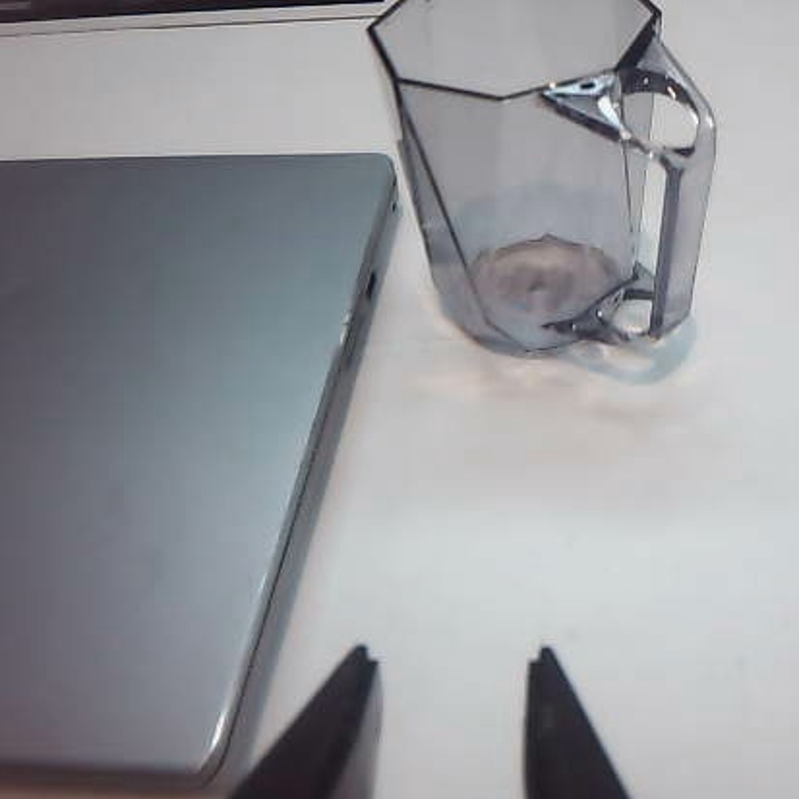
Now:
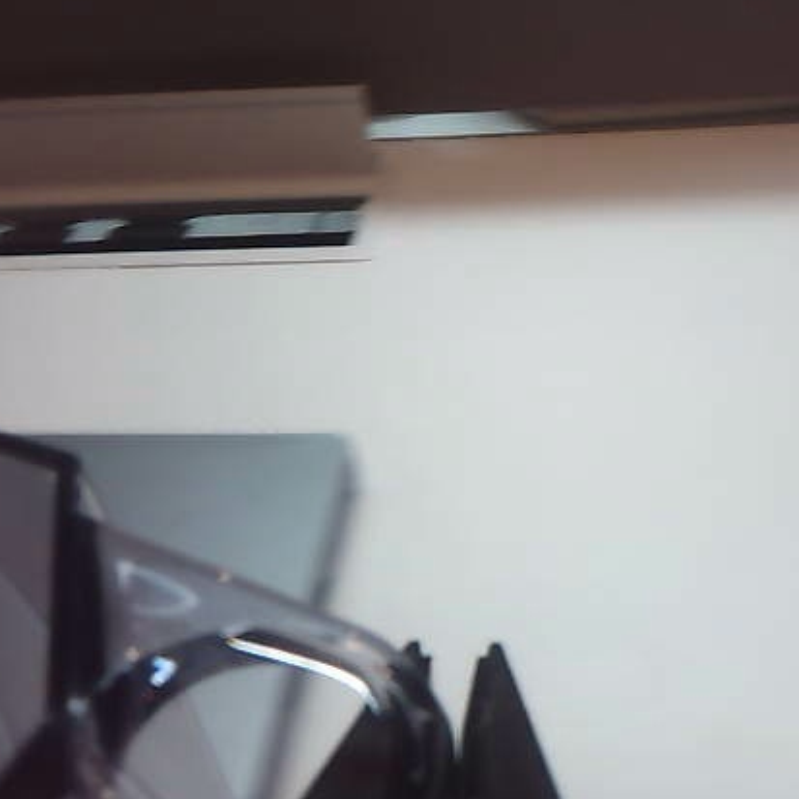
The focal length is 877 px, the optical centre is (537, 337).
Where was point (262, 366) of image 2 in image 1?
[306, 109]
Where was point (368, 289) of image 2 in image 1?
hidden
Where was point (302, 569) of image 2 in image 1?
[362, 254]
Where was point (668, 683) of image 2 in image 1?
[686, 344]
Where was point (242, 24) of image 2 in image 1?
out of view
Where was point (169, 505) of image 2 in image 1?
[237, 209]
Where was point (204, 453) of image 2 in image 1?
[263, 169]
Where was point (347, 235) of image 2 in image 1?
out of view
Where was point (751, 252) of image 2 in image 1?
[778, 0]
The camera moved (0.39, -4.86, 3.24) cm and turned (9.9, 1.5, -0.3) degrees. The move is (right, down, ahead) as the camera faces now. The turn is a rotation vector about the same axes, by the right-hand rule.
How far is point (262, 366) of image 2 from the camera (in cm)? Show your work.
Match in image 1: (306, 109)
Lens distortion: small
Corrected for the turn = (306, 109) rotated by (-9.9, -1.5, 0.3) degrees = (289, 263)
Shift in y = 263 - 366 = -103 px
Pixels from centre = 263 - 337 = -74 px
Depth = (focal length × move down - pixels from centre × move ahead) / shift = (877 × (-4.86) - (-74) × 3.24) / (-103) = (-4262.22 - (-239.76)) / (-103) = -4022.46 / (-103) = 39.1 cm
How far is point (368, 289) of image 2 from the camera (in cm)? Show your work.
Match in image 1: hidden, so can't triangulate
Depth by eye ≈ 44.5 cm
